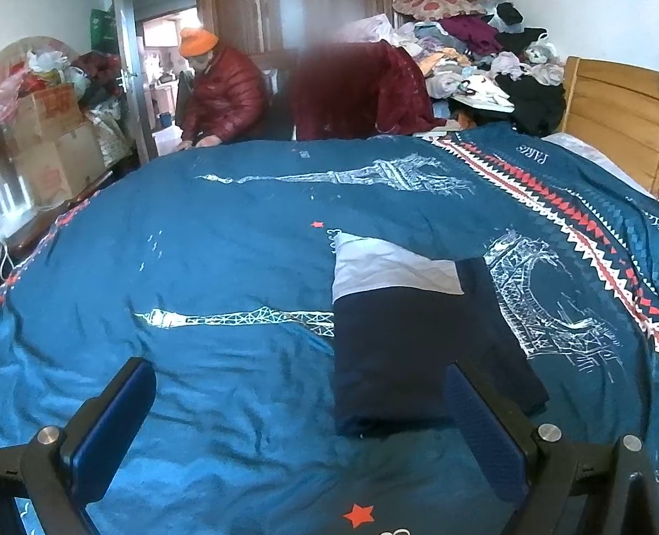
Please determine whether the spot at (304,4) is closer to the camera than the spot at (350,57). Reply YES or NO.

NO

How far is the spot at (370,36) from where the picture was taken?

1.53 metres

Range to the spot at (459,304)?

0.48 metres

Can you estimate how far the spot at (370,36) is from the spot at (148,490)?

1.99 metres

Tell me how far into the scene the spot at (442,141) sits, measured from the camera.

1.30 metres

